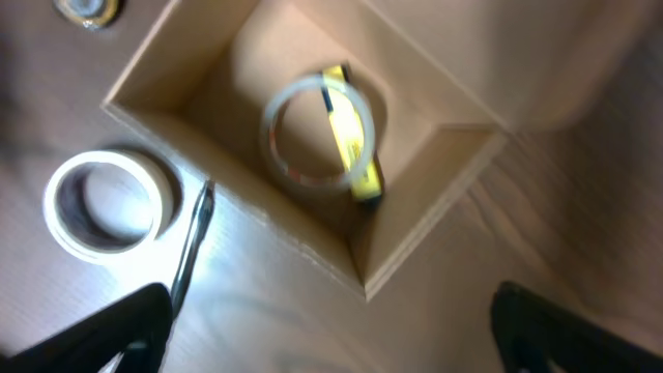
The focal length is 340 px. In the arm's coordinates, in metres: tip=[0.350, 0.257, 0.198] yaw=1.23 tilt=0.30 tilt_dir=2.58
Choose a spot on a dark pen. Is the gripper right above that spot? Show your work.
Dark pen: at (203, 207)
Where the gripper would land: (314, 195)
Gap right in the image: about -0.098 m
Gap up in the image: about -0.015 m
Image right, in the arm's axes = (cos(yaw), sin(yaw)) = (cos(1.23), sin(1.23)) = (0.334, 0.942)
Image up, in the arm's axes = (-sin(yaw), cos(yaw)) = (-0.942, 0.334)
Move = gap right * image right + gap up * image up = -0.098 * (0.334, 0.942) + (-0.015) * (-0.942, 0.334) = (-0.019, -0.097) m
Goal = tip + move = (0.350, 0.257) + (-0.019, -0.097) = (0.331, 0.160) m
Length of the move = sqrt((-0.019)^2 + (-0.097)^2) = 0.099 m
Lined up (within 0.02 m)? 0.099 >= 0.02, so no
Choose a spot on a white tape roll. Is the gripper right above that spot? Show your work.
White tape roll: at (97, 248)
Where the gripper would land: (314, 195)
Gap right in the image: about -0.184 m
Gap up in the image: about -0.046 m
Image right, in the arm's axes = (cos(yaw), sin(yaw)) = (cos(1.23), sin(1.23)) = (0.334, 0.942)
Image up, in the arm's axes = (-sin(yaw), cos(yaw)) = (-0.942, 0.334)
Move = gap right * image right + gap up * image up = -0.184 * (0.334, 0.942) + (-0.046) * (-0.942, 0.334) = (-0.018, -0.189) m
Goal = tip + move = (0.350, 0.257) + (-0.018, -0.189) = (0.332, 0.068) m
Length of the move = sqrt((-0.018)^2 + (-0.189)^2) = 0.190 m
Lined up (within 0.02 m)? 0.190 >= 0.02, so no
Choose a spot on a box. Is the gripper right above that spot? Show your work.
Box: at (226, 50)
Where the gripper would land: (314, 195)
Gap right in the image: about -0.072 m
Gap up in the image: about 0.119 m
Image right, in the arm's axes = (cos(yaw), sin(yaw)) = (cos(1.23), sin(1.23)) = (0.334, 0.942)
Image up, in the arm's axes = (-sin(yaw), cos(yaw)) = (-0.942, 0.334)
Move = gap right * image right + gap up * image up = -0.072 * (0.334, 0.942) + 0.119 * (-0.942, 0.334) = (-0.136, -0.028) m
Goal = tip + move = (0.350, 0.257) + (-0.136, -0.028) = (0.214, 0.229) m
Length of the move = sqrt((-0.136)^2 + (-0.028)^2) = 0.139 m
Lined up (within 0.02 m)? 0.139 >= 0.02, so no
